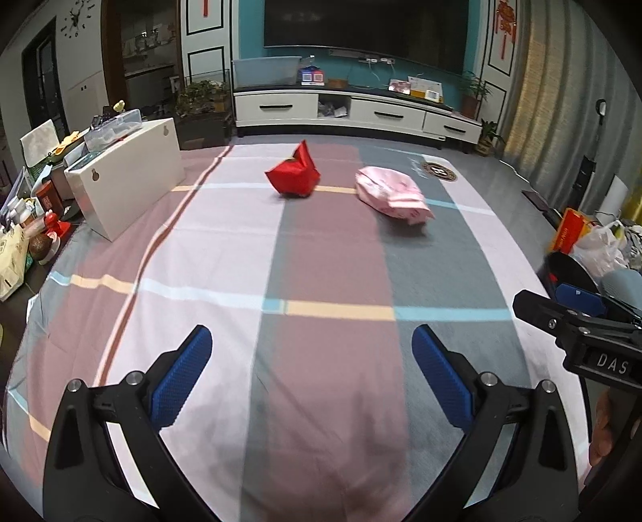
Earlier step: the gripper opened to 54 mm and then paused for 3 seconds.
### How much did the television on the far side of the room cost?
Can't tell from the photo.

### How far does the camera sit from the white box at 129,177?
26.8 centimetres, roughly.

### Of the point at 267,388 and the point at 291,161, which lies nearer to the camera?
The point at 267,388, it seems.

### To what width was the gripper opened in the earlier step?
54 mm

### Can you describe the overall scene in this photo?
A black gripper with blue pads is open over a large surface covered with a plaid cloth, on which a few small items lie. Behind it is a living room with a white TV cabinet, a large dark screen, potted plants and curtains. Assorted household items are cluttered along the left side.

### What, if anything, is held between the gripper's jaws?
Nothing, the jaws are empty.

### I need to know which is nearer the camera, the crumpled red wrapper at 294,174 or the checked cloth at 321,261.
It looks like the checked cloth is nearer.

